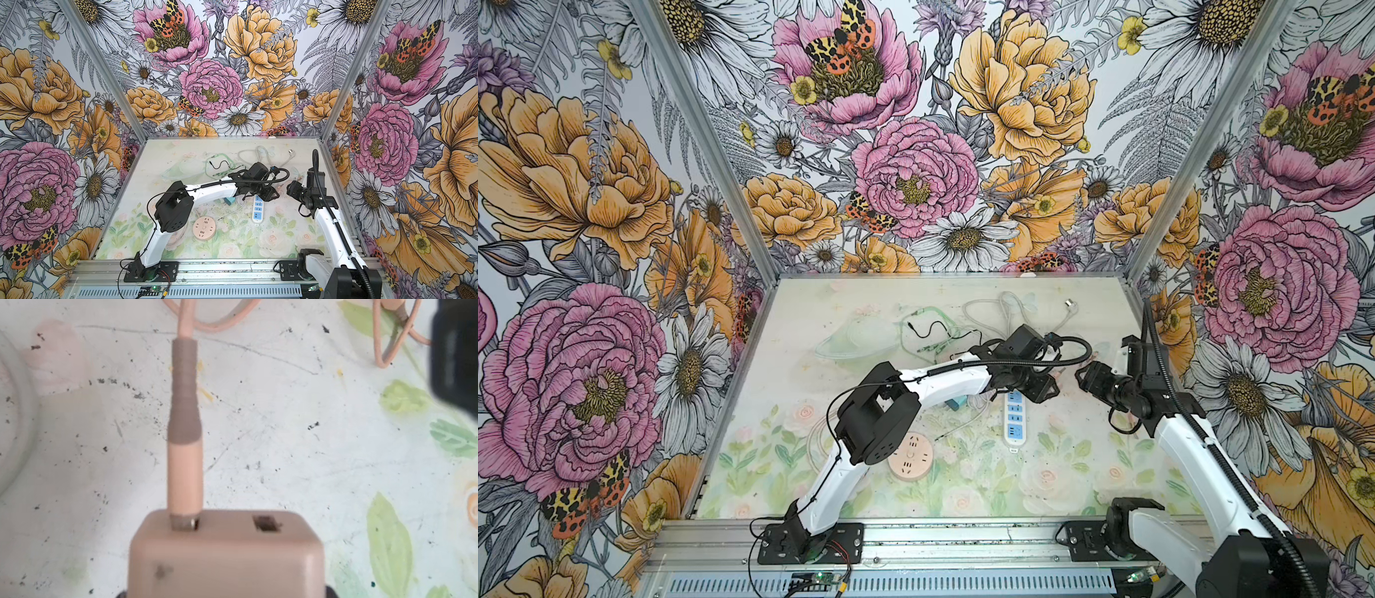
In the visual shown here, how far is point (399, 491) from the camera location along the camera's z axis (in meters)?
0.239

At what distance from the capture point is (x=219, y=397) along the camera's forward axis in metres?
0.199

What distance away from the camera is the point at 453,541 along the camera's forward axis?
0.824 ft

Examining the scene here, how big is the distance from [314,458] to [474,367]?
0.155 metres

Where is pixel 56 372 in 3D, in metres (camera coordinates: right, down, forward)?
(-0.083, -0.033, 0.168)

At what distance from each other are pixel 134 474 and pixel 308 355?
0.395ft

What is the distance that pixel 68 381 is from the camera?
17.0cm

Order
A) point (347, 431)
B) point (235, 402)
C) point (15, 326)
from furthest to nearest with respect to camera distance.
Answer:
point (347, 431), point (235, 402), point (15, 326)

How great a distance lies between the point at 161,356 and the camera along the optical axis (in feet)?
0.620

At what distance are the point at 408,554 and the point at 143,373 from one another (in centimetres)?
17.7

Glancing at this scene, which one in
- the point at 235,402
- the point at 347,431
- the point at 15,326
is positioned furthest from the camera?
the point at 347,431

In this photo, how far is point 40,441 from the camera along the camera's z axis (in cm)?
16.3

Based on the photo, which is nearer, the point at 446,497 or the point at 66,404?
the point at 66,404

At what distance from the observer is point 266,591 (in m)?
0.079

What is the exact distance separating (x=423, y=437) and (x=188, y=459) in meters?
0.216

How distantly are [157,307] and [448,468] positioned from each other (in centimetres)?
20.6

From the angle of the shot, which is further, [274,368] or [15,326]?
[274,368]

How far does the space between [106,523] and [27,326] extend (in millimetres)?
90

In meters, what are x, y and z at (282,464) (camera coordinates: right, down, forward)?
(0.022, 0.006, 0.209)

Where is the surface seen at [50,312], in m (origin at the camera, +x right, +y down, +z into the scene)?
(-0.088, -0.060, 0.170)

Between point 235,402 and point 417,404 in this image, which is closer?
point 235,402

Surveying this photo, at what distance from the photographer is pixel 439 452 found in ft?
0.847

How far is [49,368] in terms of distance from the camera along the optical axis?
0.167 meters
